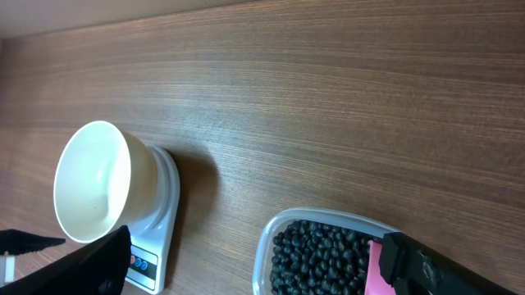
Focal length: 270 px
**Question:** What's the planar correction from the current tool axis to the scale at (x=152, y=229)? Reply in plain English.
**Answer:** Shift 6.5 inches to the left and 8.3 inches down.

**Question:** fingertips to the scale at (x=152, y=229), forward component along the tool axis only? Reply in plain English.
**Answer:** 9.4 inches more.

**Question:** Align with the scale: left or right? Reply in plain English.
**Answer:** It's left for the scale.

